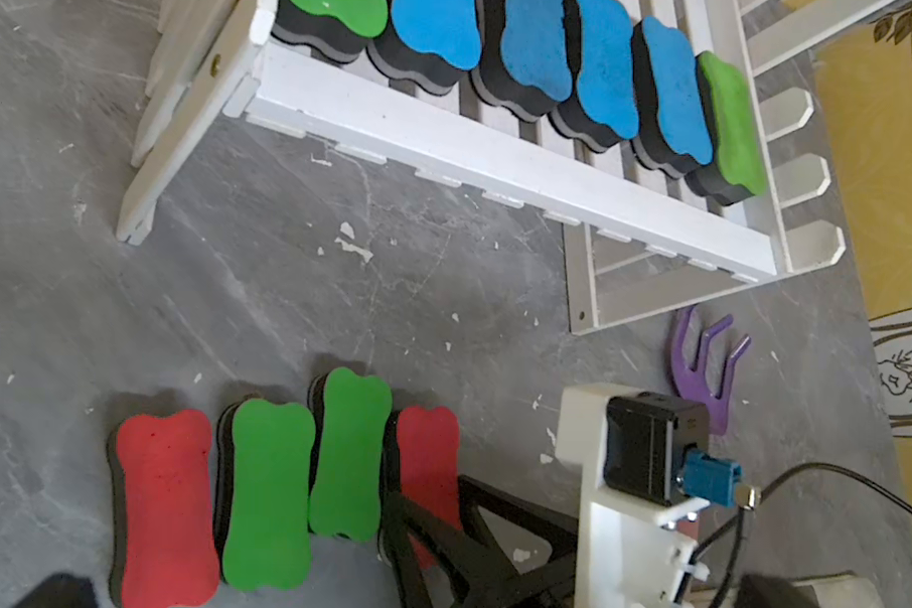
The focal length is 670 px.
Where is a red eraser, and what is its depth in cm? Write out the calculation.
Location: (161, 449)
Edges: (115, 517), (211, 512)
Apparent size = √((211 − 115)² + (517 − 512)²) = 96 px
Physical size ≈ 3.6 cm
Distance from the camera = focal length × physical size ÷ apparent size = 670 × 3.6 ÷ 96 = 25.1 cm
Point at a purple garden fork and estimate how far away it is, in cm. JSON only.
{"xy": [692, 373], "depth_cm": 49.3}
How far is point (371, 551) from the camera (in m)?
0.33
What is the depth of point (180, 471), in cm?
27.4
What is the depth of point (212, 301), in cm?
32.4
